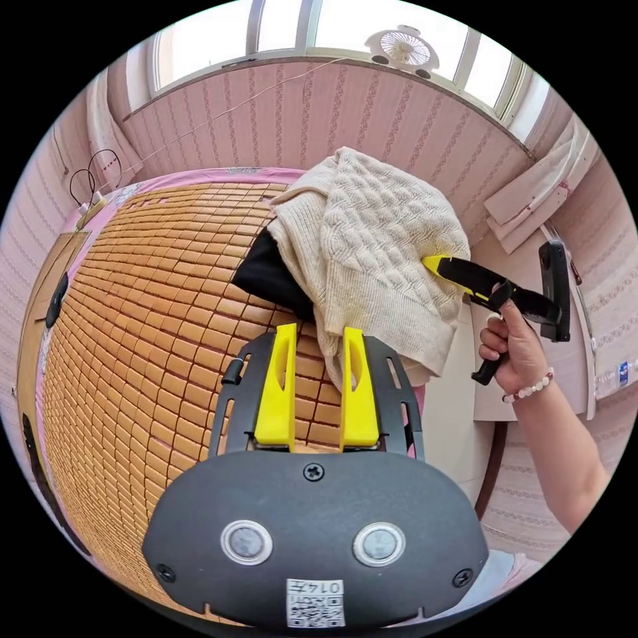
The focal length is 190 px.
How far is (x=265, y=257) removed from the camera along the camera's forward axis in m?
0.20

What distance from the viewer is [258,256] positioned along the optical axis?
0.20 meters
